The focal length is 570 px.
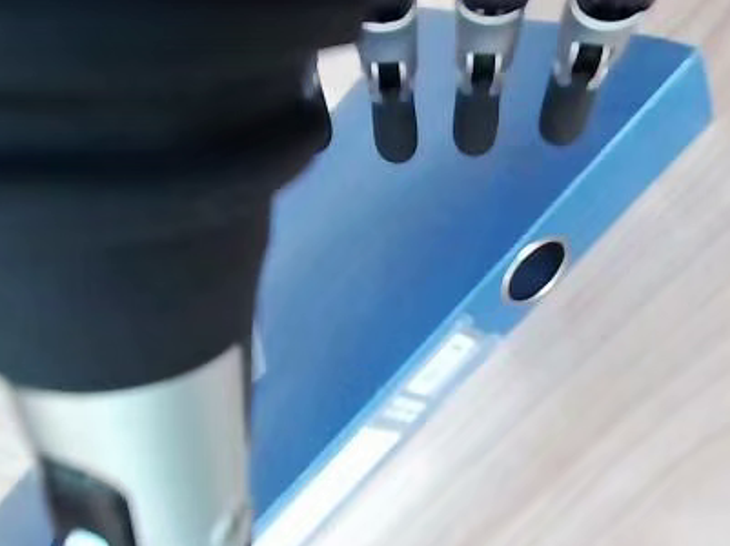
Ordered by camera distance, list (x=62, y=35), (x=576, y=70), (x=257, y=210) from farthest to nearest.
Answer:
(x=576, y=70), (x=257, y=210), (x=62, y=35)

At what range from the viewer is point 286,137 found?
0.072 metres

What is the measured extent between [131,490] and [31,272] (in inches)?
1.83

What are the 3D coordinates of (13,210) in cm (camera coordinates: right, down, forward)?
(-3.7, -0.7, 6.2)

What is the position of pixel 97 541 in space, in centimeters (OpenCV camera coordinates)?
(-4.9, 4.9, 10.4)

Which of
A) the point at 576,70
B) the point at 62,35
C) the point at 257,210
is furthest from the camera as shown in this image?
the point at 576,70

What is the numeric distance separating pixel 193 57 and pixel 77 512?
0.081m

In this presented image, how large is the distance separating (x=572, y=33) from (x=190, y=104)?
0.114 meters

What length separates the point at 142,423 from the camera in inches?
3.48

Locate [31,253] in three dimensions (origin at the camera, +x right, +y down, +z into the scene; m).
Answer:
(-0.038, -0.002, 0.066)

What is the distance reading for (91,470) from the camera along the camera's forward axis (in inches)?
3.55

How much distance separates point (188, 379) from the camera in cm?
8.9

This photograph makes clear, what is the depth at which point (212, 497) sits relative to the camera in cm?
11.2

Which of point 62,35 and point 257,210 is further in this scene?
point 257,210

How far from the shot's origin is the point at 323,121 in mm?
79

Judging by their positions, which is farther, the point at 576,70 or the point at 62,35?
the point at 576,70

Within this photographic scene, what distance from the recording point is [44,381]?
0.079 m

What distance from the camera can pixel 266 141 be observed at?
7.0cm

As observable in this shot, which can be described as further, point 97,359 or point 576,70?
point 576,70

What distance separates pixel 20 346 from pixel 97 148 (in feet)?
0.106

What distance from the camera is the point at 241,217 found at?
73mm

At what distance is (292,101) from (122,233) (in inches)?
1.00
